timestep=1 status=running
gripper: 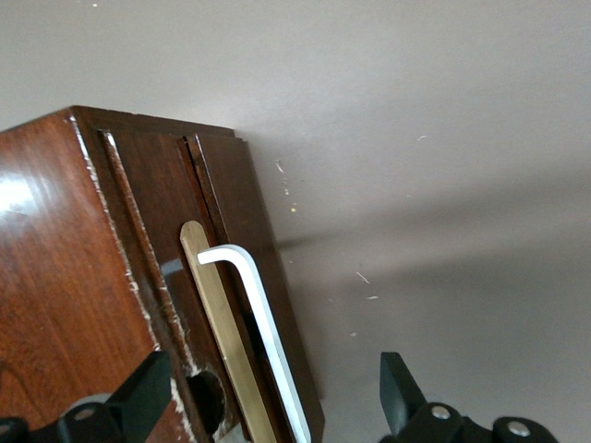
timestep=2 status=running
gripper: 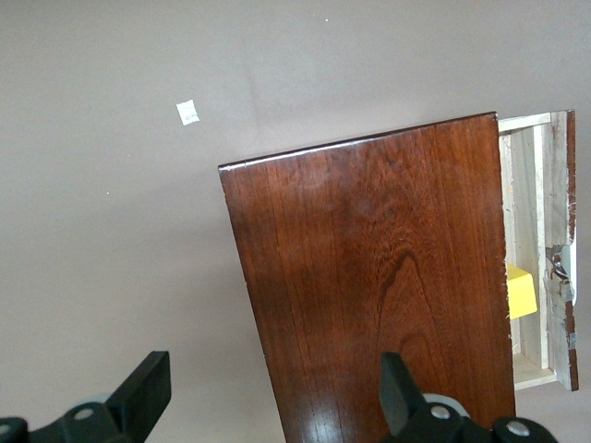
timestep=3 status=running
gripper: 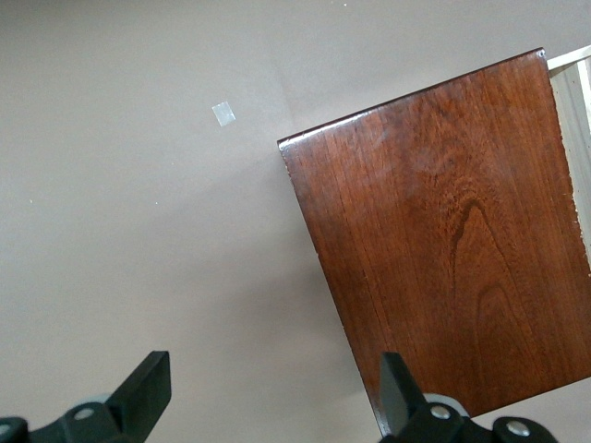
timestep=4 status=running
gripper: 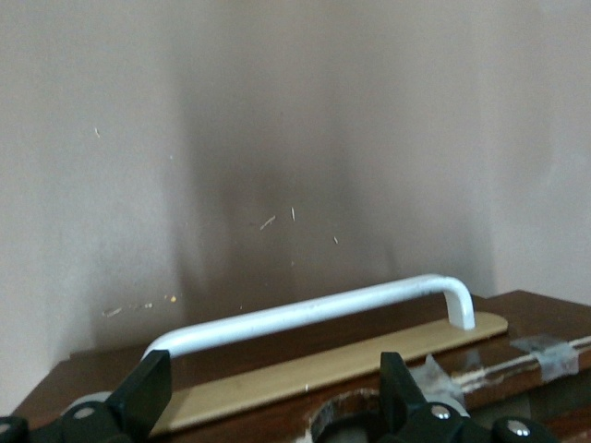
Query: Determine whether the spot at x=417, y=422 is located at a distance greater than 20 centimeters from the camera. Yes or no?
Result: No.
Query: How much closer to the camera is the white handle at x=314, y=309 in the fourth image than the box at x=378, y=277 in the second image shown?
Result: 16.0 centimeters.
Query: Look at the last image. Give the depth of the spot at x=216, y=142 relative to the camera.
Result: Approximately 29.8 centimeters.
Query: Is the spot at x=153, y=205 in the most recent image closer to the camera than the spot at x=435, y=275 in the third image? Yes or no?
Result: Yes.
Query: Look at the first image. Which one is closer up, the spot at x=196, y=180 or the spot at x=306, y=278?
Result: The spot at x=196, y=180.
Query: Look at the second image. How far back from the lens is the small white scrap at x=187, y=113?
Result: Approximately 50.0 centimeters.
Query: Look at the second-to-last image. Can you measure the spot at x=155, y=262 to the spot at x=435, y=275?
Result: Approximately 40.5 centimeters.
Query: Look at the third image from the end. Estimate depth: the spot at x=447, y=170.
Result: Approximately 32.8 centimeters.
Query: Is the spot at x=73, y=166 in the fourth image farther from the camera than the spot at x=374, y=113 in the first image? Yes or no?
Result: No.
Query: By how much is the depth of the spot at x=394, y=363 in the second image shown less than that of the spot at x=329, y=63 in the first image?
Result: 19.8 centimeters.
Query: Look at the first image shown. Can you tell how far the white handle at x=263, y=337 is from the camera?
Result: Approximately 21.9 centimeters.
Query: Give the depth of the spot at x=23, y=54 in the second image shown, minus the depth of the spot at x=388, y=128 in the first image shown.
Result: 13.6 centimeters.
